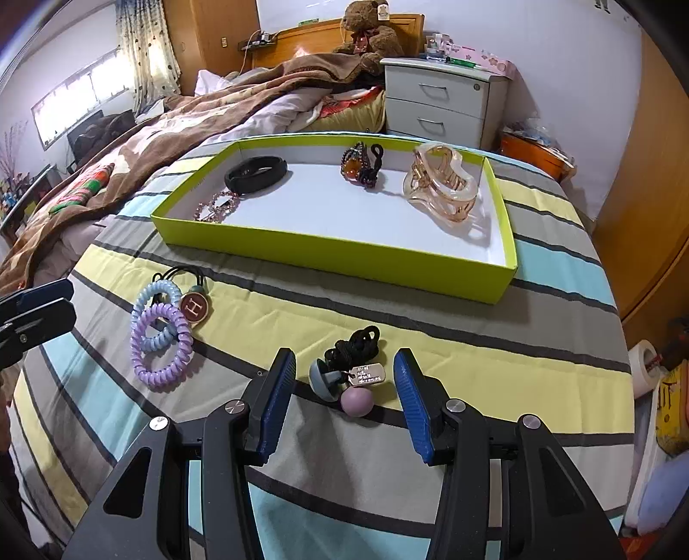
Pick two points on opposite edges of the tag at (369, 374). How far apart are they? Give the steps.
Real size ≈ 1.7 cm
Edges: (348, 377), (385, 372)
Apparent size = sqrt((385 - 348)^2 + (377 - 372)^2) = 37 px
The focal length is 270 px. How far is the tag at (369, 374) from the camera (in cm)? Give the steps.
Distance from the camera = focal length * real size / apparent size = 270 * 1.7 / 37 = 12.4 cm
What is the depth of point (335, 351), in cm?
12.1
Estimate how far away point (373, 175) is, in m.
0.21
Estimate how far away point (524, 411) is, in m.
0.10
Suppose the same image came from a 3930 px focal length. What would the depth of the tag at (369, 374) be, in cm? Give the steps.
Distance from the camera = focal length * real size / apparent size = 3930 * 1.7 / 37 = 180.6 cm
